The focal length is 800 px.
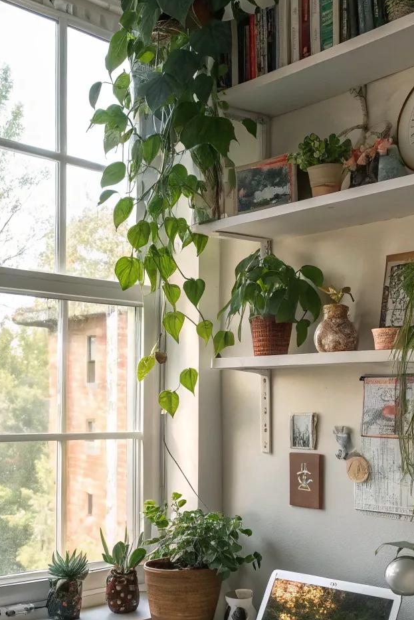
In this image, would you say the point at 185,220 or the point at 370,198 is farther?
the point at 185,220

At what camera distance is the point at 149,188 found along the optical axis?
8.19 feet

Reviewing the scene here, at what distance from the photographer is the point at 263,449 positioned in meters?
2.25

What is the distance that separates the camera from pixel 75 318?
230 cm

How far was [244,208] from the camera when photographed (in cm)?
218

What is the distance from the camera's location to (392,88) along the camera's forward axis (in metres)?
2.04

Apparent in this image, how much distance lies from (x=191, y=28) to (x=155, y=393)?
1.04 metres

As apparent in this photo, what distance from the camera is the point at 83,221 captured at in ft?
7.76

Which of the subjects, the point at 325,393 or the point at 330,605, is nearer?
the point at 330,605

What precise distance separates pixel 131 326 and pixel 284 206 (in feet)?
2.32

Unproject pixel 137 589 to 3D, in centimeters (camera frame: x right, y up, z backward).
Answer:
(-20, -78, -217)

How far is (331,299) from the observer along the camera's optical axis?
81.5 inches

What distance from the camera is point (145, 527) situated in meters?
2.39

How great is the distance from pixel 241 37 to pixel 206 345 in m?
0.86

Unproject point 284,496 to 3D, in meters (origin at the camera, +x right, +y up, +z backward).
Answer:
(0.22, -0.52, -2.19)

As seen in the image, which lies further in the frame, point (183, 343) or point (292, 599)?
point (183, 343)

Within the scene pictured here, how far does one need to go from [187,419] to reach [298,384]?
0.39 metres

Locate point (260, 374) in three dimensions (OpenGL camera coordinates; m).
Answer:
(0.15, -0.18, -2.26)

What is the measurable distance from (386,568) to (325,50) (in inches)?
47.8

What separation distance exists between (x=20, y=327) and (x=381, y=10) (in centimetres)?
119

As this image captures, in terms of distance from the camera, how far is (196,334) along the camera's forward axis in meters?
2.39
